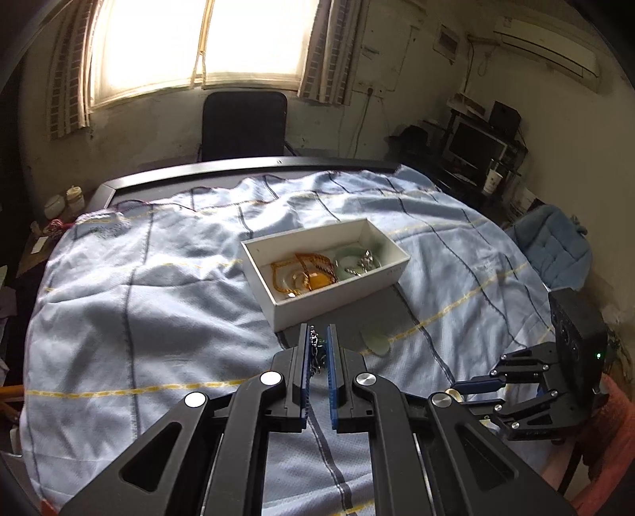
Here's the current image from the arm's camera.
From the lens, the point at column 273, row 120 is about 103.8 cm away.
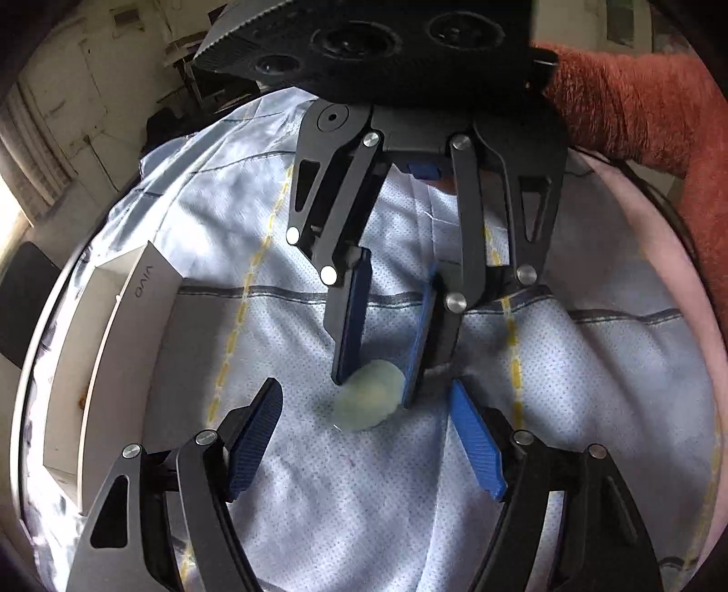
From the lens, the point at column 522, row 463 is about 6.1 cm away.
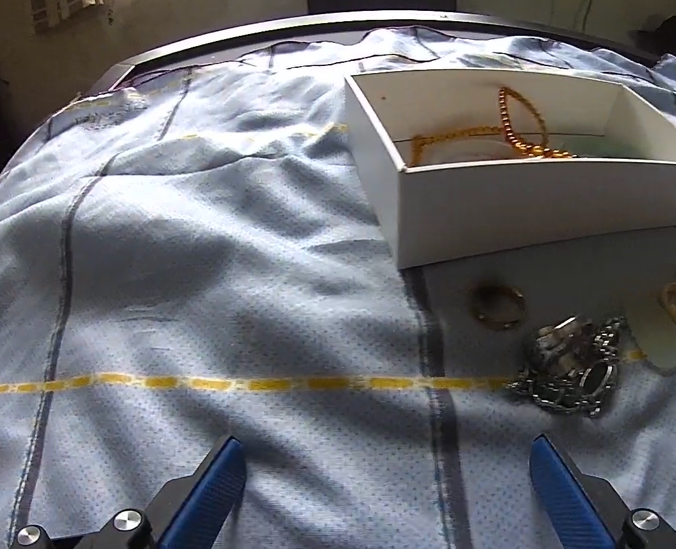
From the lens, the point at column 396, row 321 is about 13.3 cm away.
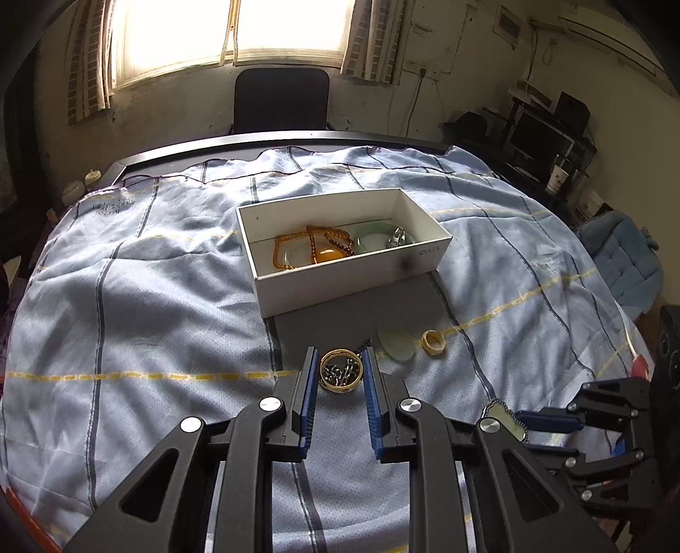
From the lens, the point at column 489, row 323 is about 23.1 cm away.
